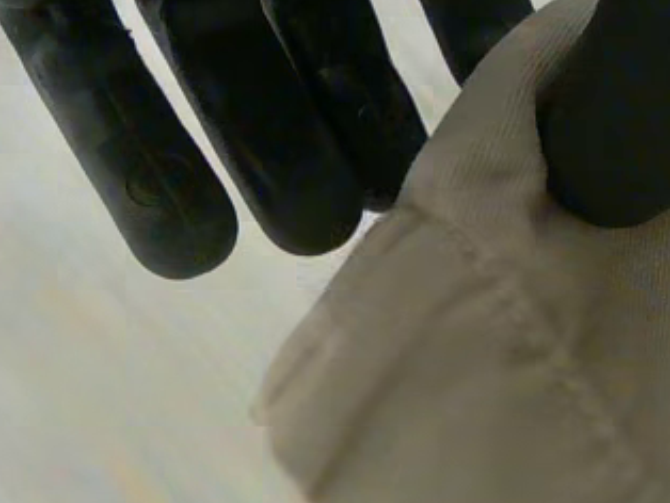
- What's the range from the camera to pixel (45,337), in millimeters?
= 646
- What's the range from the camera to pixel (107,425), in millimeters?
= 607
- What's the range from the camera to pixel (389,5), in millimeters?
= 704
- What's the range from the camera to pixel (120,489), in millimeters?
= 587
